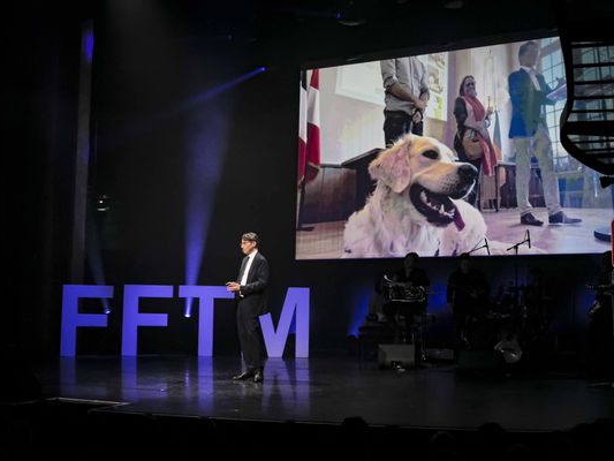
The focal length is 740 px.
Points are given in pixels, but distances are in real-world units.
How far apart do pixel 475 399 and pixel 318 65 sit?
23.5 feet

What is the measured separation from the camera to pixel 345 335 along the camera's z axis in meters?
12.1

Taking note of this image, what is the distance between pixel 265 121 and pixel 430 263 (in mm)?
3685

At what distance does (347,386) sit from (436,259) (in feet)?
15.5

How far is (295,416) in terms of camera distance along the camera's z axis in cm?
520

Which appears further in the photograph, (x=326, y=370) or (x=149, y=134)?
(x=149, y=134)

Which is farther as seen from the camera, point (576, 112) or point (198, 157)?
point (198, 157)

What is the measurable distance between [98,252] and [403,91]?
5720 mm

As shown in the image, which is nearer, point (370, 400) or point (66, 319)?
point (370, 400)

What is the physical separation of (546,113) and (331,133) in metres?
3.33

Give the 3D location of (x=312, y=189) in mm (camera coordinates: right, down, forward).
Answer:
(93, -659, 11859)

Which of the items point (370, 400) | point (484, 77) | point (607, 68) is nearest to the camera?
point (370, 400)

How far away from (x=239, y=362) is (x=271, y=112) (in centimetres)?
442

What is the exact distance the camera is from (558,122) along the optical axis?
1010cm

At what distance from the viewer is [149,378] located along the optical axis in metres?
8.00

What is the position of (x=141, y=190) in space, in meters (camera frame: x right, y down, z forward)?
(-2.82, -0.68, 12.56)

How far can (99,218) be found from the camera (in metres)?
12.4

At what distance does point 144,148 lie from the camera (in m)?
12.6

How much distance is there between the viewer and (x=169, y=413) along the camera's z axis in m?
5.31

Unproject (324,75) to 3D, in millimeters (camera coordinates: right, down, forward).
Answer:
(281, -2522, 11982)

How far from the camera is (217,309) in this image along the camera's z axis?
12.4 metres

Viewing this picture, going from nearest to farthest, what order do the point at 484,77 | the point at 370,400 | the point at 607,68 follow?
1. the point at 370,400
2. the point at 607,68
3. the point at 484,77

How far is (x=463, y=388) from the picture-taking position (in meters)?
7.19
